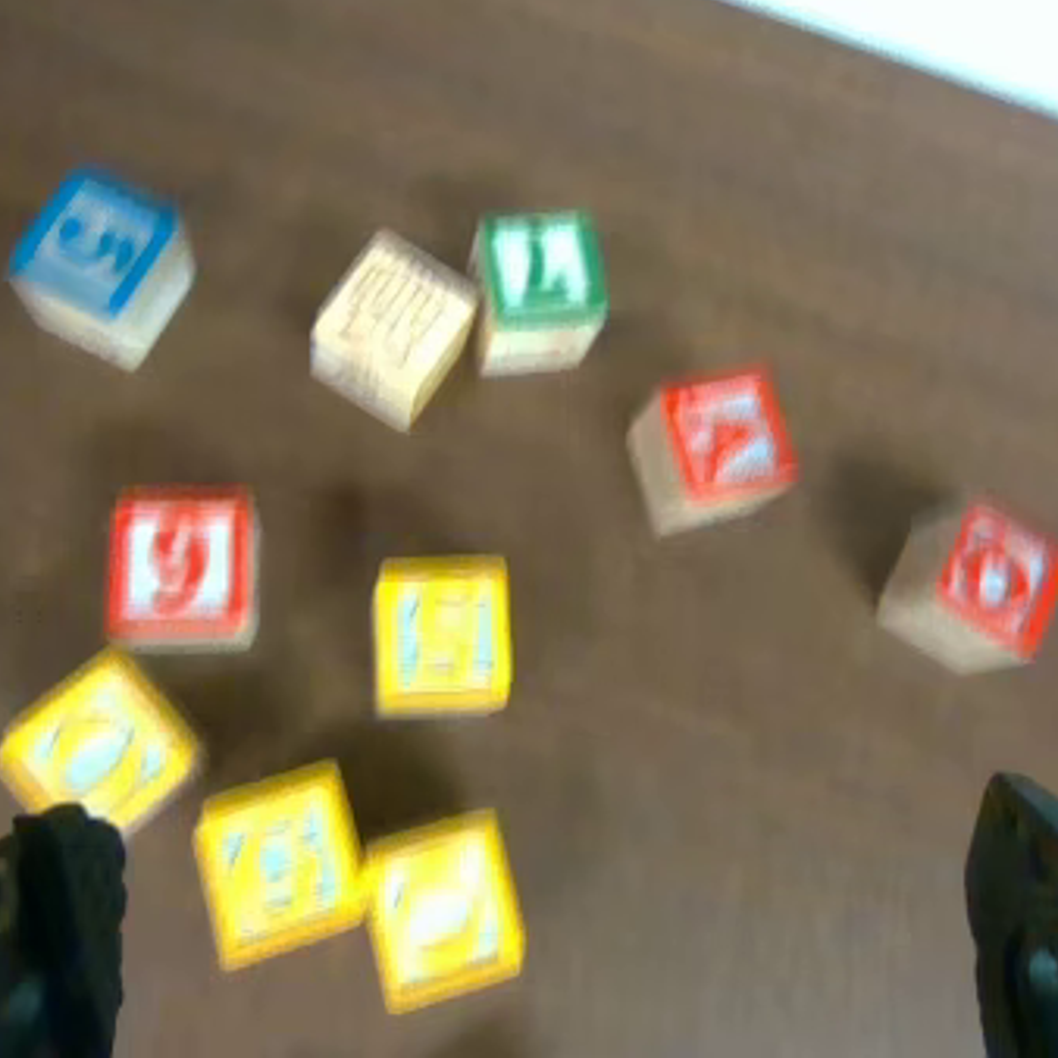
If the yellow block at x=436, y=868 had been mistakenly moved to exactly where the blue cube at x=104, y=270 is, which way would it need to go back in the image, right or left? -> right
Suppose the robot picks up the yellow block at x=436, y=868, then the blue cube at x=104, y=270. Which way does its hand move between the picks, left or right? -> left
Pulling a blind down over this picture from the top, which disappears first: the yellow block at x=436, y=868 or the blue cube at x=104, y=270? -> the blue cube
